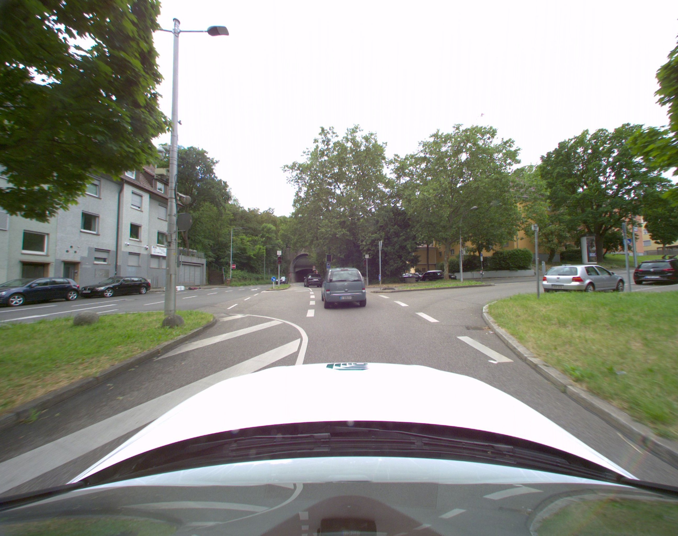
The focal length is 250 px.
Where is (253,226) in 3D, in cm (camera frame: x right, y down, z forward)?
(-2069, -901, 5794)

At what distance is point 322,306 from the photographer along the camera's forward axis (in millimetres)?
10487

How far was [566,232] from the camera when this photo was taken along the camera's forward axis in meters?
33.4

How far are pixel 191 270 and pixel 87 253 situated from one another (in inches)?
533

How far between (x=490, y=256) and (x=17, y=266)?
53.3 meters

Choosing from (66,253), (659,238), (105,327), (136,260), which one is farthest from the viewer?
(659,238)

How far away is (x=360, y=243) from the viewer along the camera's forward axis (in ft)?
103

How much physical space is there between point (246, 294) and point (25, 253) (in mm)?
13929

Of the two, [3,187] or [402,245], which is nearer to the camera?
[3,187]

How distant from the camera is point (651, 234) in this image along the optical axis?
50.3m

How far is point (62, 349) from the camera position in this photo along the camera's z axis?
4.43 meters

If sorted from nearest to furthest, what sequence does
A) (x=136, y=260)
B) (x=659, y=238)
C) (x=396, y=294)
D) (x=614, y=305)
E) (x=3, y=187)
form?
(x=3, y=187), (x=614, y=305), (x=396, y=294), (x=136, y=260), (x=659, y=238)

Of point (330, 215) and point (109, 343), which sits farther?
point (330, 215)

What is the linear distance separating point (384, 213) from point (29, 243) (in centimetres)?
3007

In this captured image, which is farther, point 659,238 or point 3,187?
point 659,238

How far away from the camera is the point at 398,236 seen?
1088 inches

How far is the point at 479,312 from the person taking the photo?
26.0 ft

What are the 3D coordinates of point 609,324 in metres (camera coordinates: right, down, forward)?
(5.31, 1.15, 5.07)

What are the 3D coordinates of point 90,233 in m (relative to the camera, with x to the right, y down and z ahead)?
(-20.39, -2.63, 20.42)

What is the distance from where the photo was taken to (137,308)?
36.1ft

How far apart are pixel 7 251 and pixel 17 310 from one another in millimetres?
7409

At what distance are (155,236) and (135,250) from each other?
336cm

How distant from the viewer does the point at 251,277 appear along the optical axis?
4593 cm
